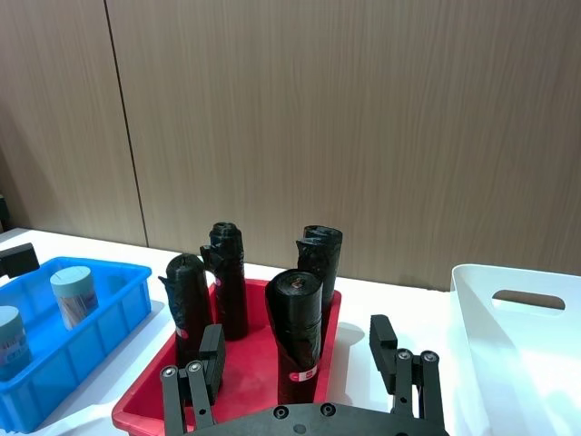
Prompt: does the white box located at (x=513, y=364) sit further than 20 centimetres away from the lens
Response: yes

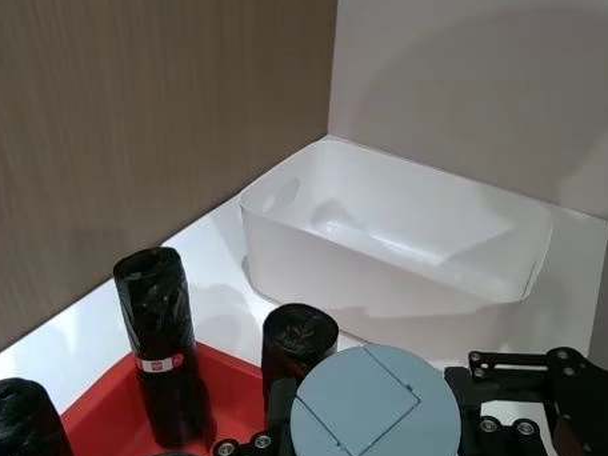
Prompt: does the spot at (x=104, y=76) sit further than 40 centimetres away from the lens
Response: yes

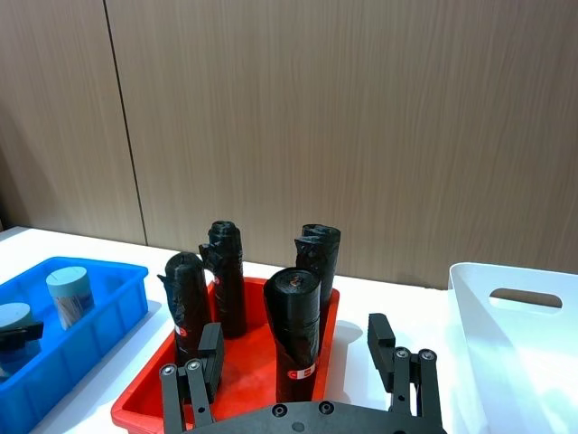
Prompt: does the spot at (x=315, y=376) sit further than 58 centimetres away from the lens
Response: no

